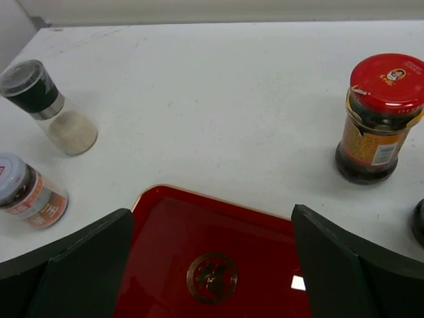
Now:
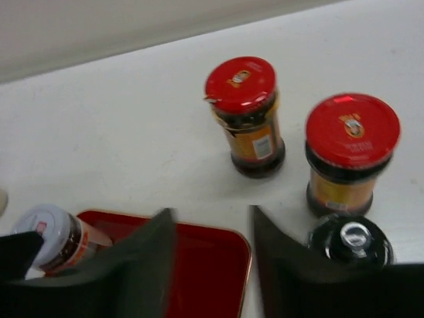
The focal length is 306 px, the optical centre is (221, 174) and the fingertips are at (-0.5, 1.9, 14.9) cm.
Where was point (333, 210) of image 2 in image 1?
out of view
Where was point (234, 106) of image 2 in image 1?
[379, 103]
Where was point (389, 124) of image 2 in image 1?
out of view
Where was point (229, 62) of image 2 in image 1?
[385, 56]
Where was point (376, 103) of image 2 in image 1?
out of view
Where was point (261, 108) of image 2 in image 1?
[406, 114]
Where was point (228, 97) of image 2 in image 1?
[376, 93]
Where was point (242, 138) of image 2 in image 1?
[369, 138]
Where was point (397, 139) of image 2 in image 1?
out of view
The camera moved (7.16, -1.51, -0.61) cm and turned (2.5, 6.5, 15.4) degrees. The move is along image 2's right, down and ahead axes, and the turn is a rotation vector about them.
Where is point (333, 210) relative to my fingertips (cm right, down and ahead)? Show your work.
Match in image 1: out of view, so can't triangulate
Depth by eye ≈ 28.8 cm
Right of the camera = (x - centre x) × depth / focal length = (333 - 221) × 28.8 / 306 = 10.5 cm
Down from the camera = (y - centre y) × depth / focal length = (210 - 174) × 28.8 / 306 = 3.4 cm
From the fingertips = (right, down, depth) - fingertips = (10.5, 3.4, 28.8) - (-0.5, 1.9, 14.9) = (11.0, 1.5, 13.9) cm
Between the fingers? no
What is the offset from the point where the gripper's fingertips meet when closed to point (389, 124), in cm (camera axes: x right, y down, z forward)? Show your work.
Match in image 1: out of view, so can't triangulate
Depth by eye ≈ 21.5 cm
Right of the camera = (x - centre x) × depth / focal length = (389 - 221) × 21.5 / 306 = 11.8 cm
Down from the camera = (y - centre y) × depth / focal length = (124 - 174) × 21.5 / 306 = -3.5 cm
From the fingertips = (right, down, depth) - fingertips = (11.8, -3.5, 21.5) - (-0.5, 1.9, 14.9) = (12.3, -5.4, 6.6) cm
Between the fingers? no
